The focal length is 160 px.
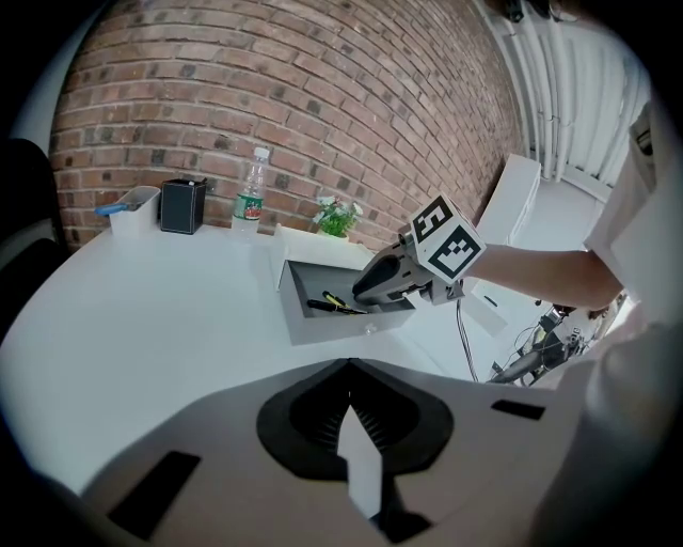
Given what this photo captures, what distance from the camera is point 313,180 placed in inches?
17.87

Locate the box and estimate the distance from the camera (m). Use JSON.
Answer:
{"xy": [321, 322], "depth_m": 0.188}

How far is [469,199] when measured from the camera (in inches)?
34.89

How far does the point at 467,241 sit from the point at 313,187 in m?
0.465

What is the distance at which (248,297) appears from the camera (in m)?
0.235

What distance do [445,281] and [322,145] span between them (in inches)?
19.36

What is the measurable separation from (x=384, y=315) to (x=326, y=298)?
0.113m

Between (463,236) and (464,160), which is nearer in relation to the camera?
(463,236)

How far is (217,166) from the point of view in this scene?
0.307 metres

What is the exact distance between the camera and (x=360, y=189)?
0.543m

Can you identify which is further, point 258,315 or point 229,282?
point 229,282

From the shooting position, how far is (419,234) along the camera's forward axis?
182mm

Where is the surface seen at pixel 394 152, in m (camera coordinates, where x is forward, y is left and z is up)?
(0.505, -0.185, 0.466)

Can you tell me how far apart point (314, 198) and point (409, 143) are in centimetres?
44.1

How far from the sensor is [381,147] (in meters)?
0.476

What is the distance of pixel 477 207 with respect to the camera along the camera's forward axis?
999mm

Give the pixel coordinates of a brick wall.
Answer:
(321,97)

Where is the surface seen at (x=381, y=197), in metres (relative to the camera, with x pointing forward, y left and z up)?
(0.600, -0.147, 0.317)

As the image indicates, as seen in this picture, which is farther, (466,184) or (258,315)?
(466,184)
